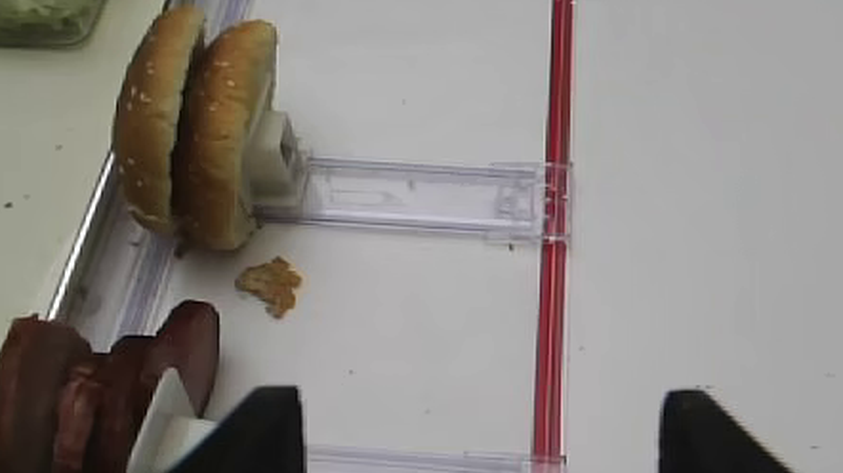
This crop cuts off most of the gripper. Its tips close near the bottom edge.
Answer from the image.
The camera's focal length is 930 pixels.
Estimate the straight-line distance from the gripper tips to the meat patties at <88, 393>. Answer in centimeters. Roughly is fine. ~21 cm
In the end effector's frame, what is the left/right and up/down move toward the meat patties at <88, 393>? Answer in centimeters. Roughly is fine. 12 cm left, 9 cm down
